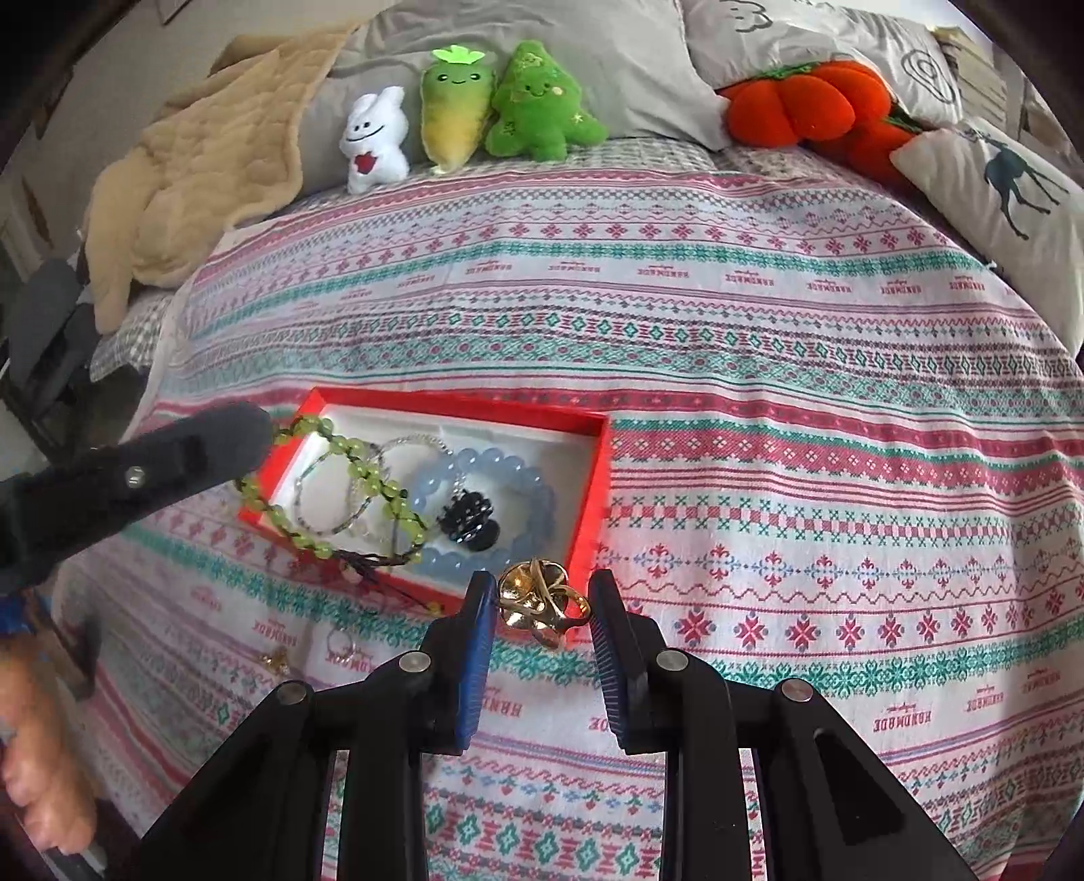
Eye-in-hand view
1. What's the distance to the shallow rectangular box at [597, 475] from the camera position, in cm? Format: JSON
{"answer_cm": 17.2}
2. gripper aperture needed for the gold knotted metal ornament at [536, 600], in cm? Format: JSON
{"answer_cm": 2.2}
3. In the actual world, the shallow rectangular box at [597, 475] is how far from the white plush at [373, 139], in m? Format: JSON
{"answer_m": 0.635}
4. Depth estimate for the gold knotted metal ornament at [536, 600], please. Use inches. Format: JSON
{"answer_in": 4.6}
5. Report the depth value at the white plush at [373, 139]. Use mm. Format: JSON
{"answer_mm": 436}
